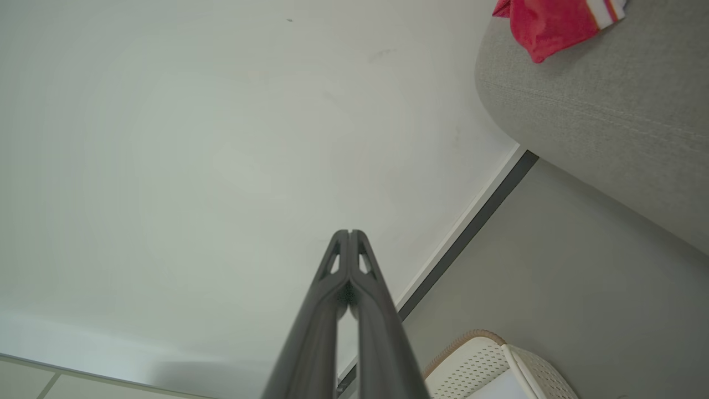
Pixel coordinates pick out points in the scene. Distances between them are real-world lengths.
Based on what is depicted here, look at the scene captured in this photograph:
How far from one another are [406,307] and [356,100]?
62.4 centimetres

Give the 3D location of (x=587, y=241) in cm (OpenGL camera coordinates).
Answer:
(41.8, -3.5, -46.8)

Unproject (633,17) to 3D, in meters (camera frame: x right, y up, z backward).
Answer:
(0.192, 0.140, -0.169)

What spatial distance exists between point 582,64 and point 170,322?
3.520ft

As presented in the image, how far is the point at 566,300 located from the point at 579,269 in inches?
2.33

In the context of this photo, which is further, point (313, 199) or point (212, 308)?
point (212, 308)

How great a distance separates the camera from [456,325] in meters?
0.684

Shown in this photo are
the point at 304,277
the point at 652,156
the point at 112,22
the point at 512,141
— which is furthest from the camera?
the point at 304,277

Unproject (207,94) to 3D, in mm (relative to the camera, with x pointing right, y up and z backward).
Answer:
(-274, 238, -501)

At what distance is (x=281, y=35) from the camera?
459mm

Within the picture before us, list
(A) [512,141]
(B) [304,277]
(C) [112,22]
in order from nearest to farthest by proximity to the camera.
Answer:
(C) [112,22] < (A) [512,141] < (B) [304,277]

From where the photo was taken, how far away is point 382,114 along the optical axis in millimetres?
543

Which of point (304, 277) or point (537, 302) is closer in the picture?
point (537, 302)

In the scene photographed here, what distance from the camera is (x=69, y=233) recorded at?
2.077ft

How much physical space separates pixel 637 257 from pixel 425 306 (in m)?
0.521

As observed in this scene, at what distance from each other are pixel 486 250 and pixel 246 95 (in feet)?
2.105

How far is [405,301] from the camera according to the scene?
2.717 ft

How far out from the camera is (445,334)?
709 millimetres

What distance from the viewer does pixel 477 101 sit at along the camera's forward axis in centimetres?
54.1

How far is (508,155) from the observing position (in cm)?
60.9

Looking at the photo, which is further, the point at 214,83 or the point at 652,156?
the point at 214,83

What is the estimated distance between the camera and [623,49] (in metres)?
0.176

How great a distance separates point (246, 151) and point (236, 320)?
55.2 cm
